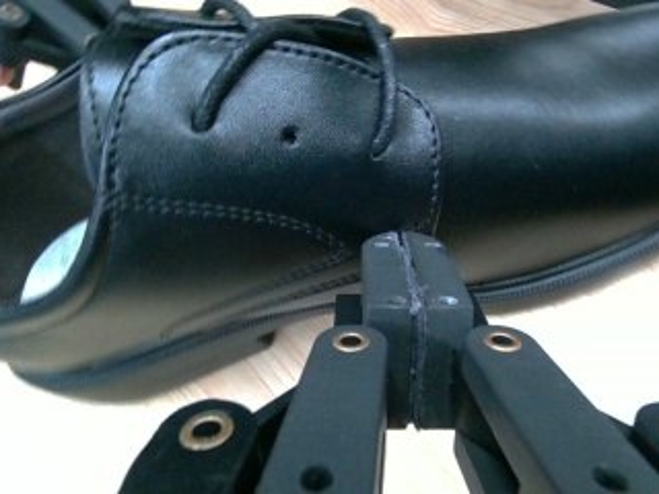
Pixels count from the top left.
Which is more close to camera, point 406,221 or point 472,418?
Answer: point 472,418
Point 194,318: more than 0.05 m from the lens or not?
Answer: yes
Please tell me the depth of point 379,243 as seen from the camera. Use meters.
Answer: 0.099 m
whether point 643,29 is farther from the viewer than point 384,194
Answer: yes
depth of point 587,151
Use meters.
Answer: 0.108 m
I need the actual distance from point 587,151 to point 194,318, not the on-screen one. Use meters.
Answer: 0.107 m
